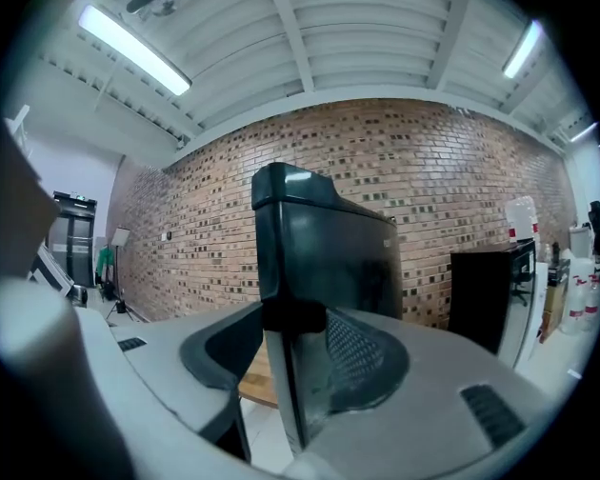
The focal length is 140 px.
1. What depth would a depth sensor at the camera report for the spot at pixel (189, 177)? Tell me briefly.
About 1354 mm from the camera.
2. How far off is the spot at pixel (249, 200) from whoever took this picture? Answer in a sentence.
I'd estimate 1126 mm.
3. depth from camera for the spot at pixel (294, 110)
Tell me briefly.
Approximately 1085 mm.
4. please estimate depth for the spot at pixel (354, 127)
Tell me briefly.
Roughly 951 mm from the viewpoint.
5. What's the depth of the spot at pixel (344, 340) in this frame? Answer in a sentence.
Its depth is about 78 mm.
6. Which one is closer to the lens, the spot at pixel (219, 178) or the spot at pixel (317, 167), in this image? Tell me briefly.
the spot at pixel (317, 167)
7. For the log: distance between the spot at pixel (354, 127) and the spot at pixel (294, 110)? Tell me briefly.
About 607 mm.
